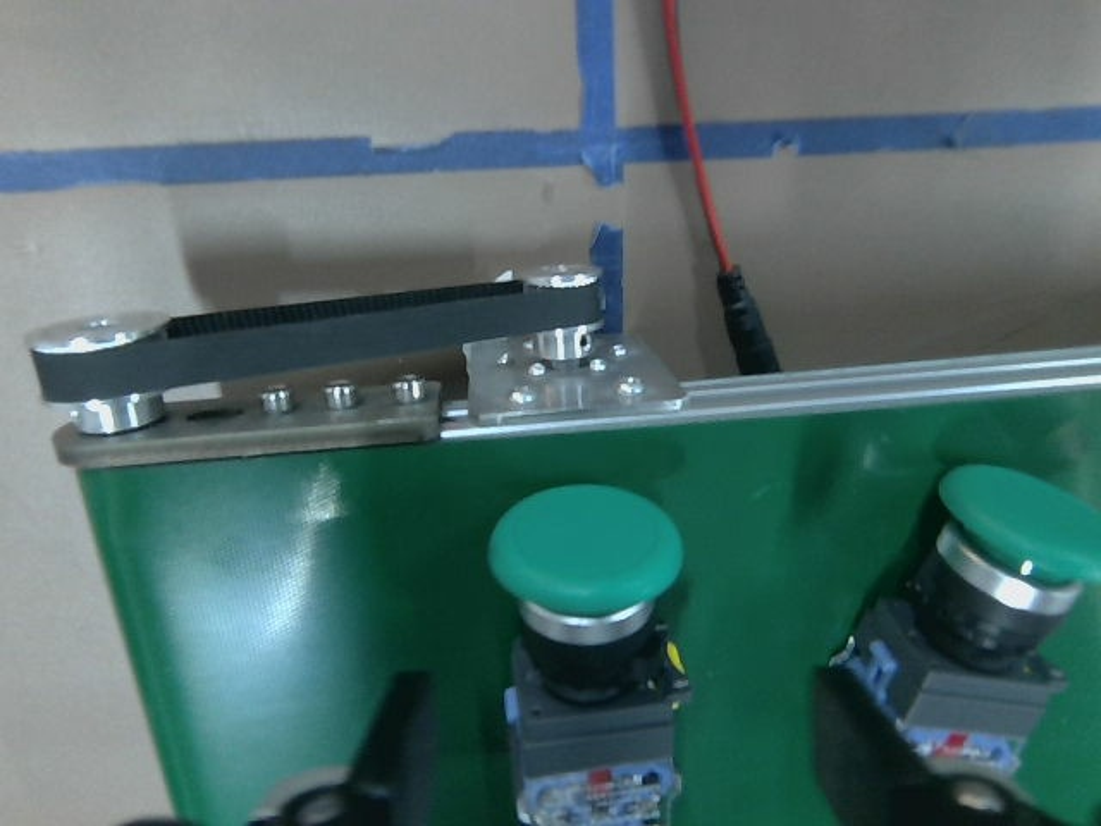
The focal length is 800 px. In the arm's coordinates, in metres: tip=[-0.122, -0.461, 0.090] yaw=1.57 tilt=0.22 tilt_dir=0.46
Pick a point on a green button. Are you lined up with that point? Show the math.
Green button: at (578, 549)
Spot straight below the gripper: (609, 672)
Gap right in the image ≈ -0.006 m
Gap up in the image ≈ 0.029 m
Image right, in the arm's axes = (cos(yaw), sin(yaw)) = (cos(1.57), sin(1.57)) = (0.001, 1.000)
Image up, in the arm's axes = (-sin(yaw), cos(yaw)) = (-1.000, 0.001)
Move = gap right × image right + gap up × image up = -0.006 × (0.001, 1.000) + 0.029 × (-1.000, 0.001) = (-0.029, -0.006) m
Target = tip + move = (-0.122, -0.461) + (-0.029, -0.006) = (-0.151, -0.467) m
Length of the move = √((-0.029)² + (-0.006)²) = 0.030 m
Lined up (within 0.02 m)? 0.030 ≥ 0.02, so no
